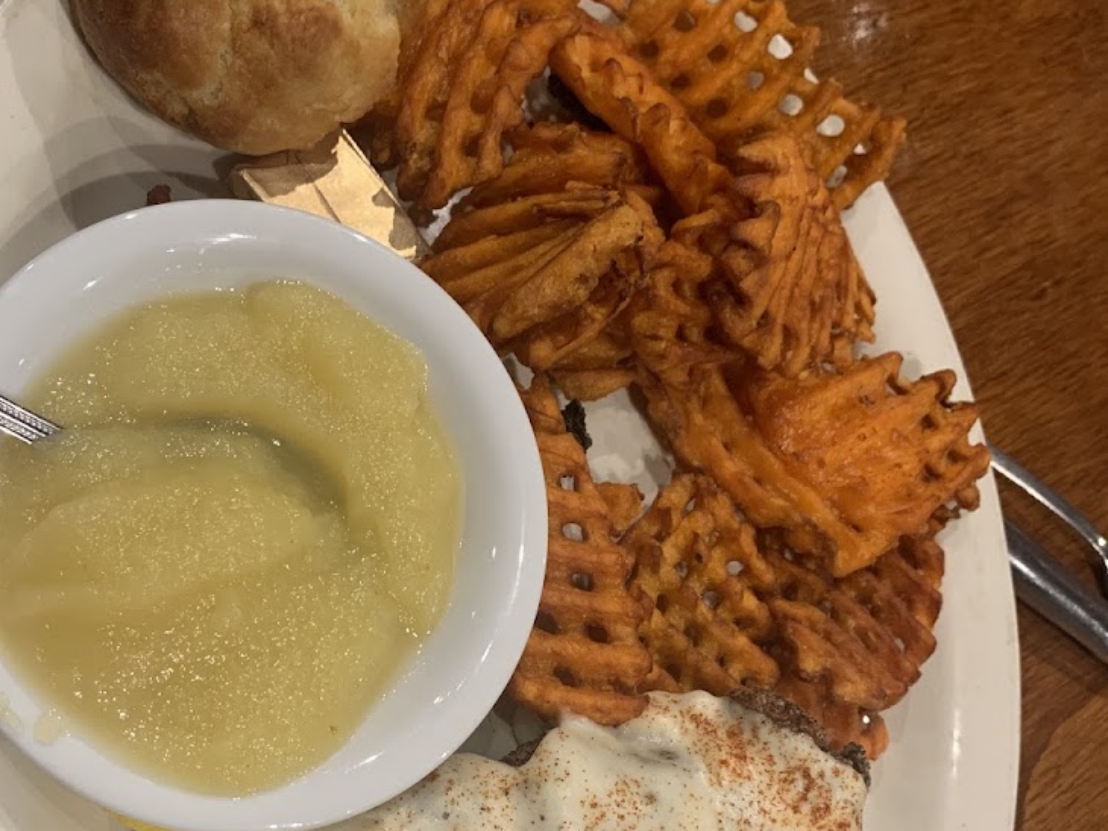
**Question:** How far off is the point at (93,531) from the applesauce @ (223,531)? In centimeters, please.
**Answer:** 2.2

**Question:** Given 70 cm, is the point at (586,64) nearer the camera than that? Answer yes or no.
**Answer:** yes

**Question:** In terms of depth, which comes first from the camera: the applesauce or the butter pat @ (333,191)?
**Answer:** applesauce

